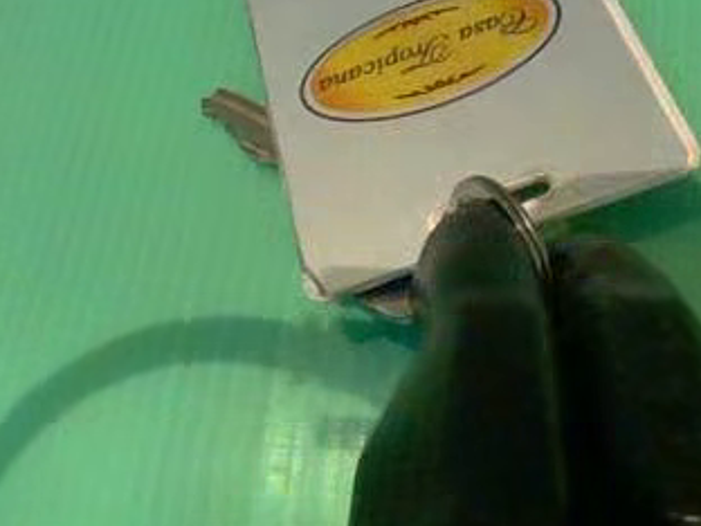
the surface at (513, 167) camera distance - 11.0 centimeters
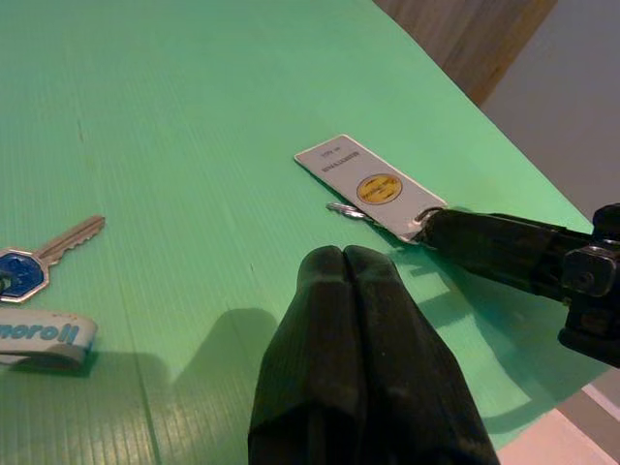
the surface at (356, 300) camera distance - 7.3 centimeters
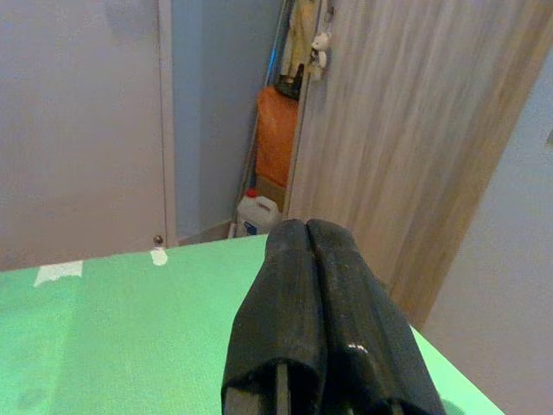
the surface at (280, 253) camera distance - 7.6 centimeters
